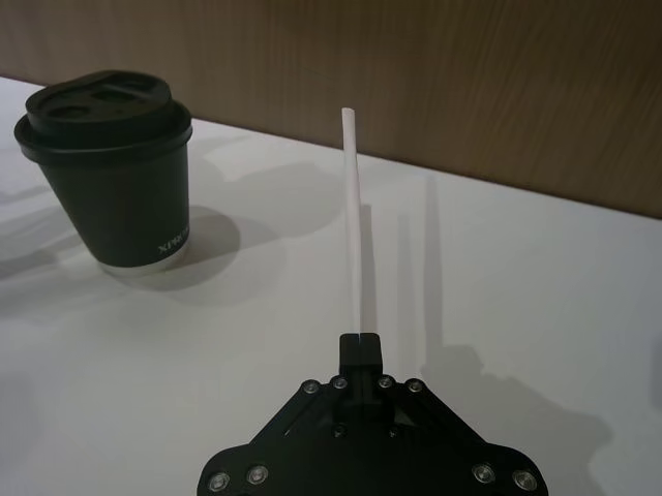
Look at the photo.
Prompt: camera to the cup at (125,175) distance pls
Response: 0.208m.

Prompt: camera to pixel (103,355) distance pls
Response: 0.220m.

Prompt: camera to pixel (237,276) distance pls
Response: 0.276m.

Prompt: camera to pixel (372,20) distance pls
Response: 0.351m.

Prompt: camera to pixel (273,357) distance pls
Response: 0.230m.

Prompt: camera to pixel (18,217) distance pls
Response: 0.304m.

